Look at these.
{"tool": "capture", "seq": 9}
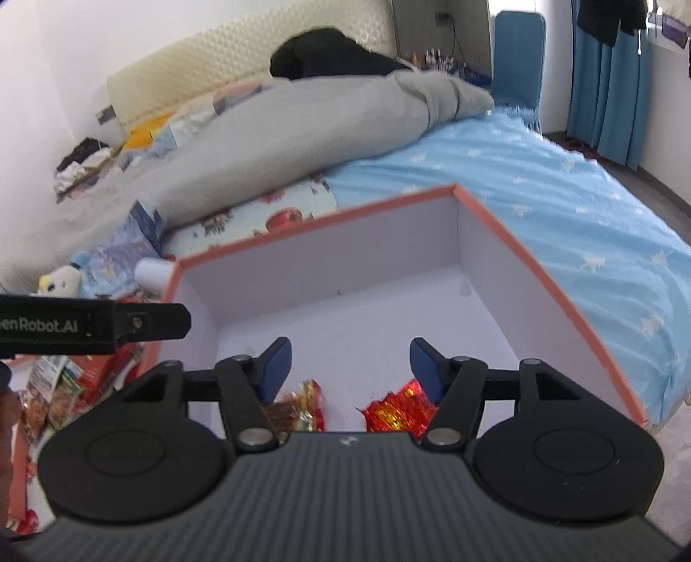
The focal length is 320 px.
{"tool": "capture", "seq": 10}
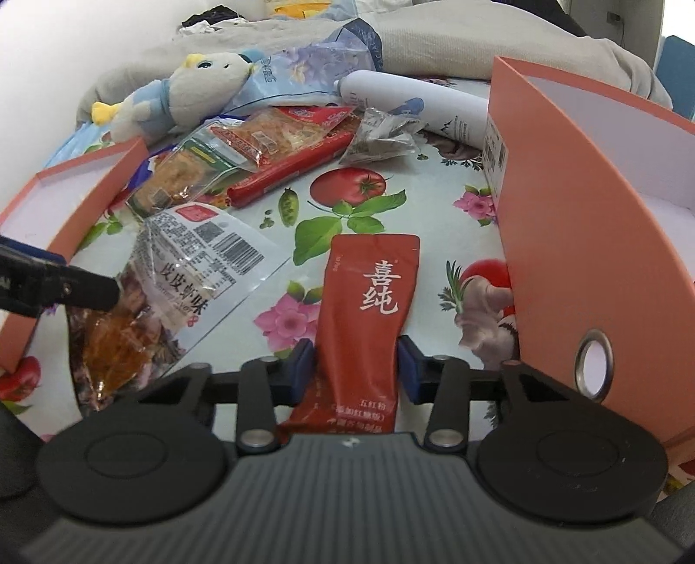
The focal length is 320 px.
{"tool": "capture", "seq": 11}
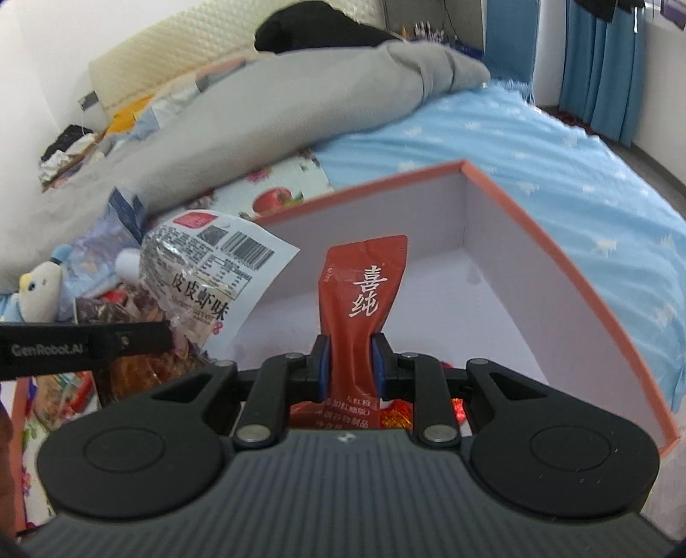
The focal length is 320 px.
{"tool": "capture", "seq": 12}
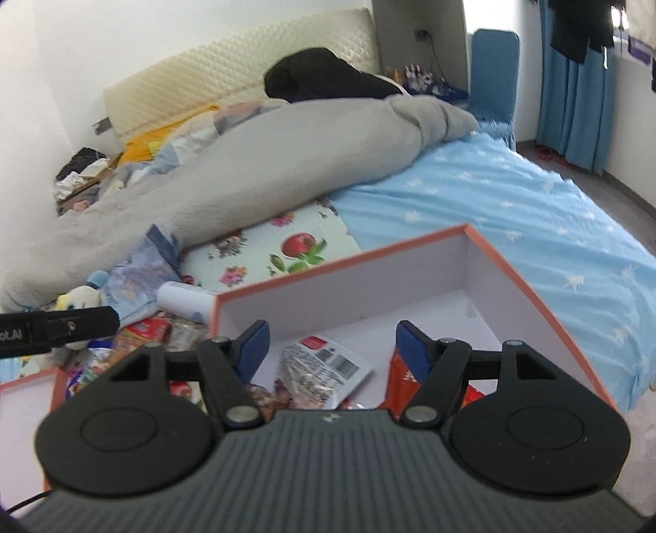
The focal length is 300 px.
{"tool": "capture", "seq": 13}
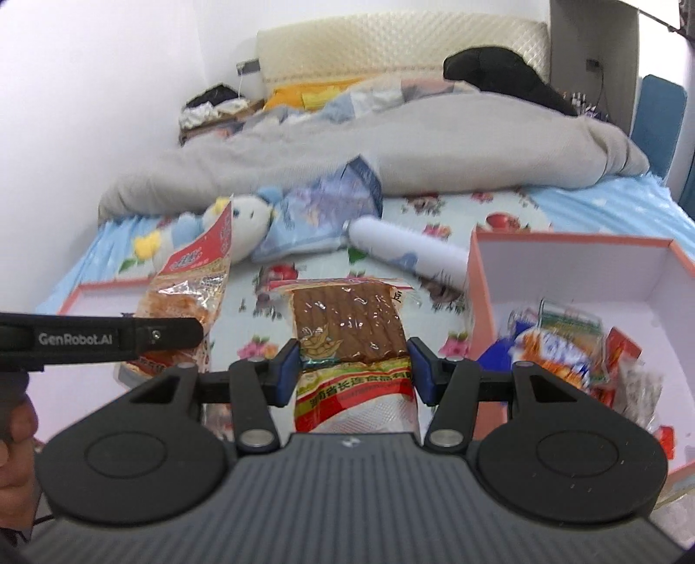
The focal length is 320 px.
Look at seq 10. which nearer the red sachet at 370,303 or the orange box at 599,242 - the orange box
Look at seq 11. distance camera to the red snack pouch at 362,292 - 16 centimetres
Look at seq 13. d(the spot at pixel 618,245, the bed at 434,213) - 36 centimetres
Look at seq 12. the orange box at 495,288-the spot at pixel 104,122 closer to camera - the orange box at 495,288
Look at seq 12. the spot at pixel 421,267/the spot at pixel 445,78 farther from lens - the spot at pixel 445,78
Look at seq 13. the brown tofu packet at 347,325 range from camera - 14 centimetres
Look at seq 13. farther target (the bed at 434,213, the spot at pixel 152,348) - the bed at 434,213
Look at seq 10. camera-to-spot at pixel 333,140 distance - 31 centimetres
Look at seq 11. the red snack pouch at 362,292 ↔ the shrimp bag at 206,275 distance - 10 centimetres
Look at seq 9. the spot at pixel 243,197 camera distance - 63 centimetres
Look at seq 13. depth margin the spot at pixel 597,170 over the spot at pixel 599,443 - 60 centimetres
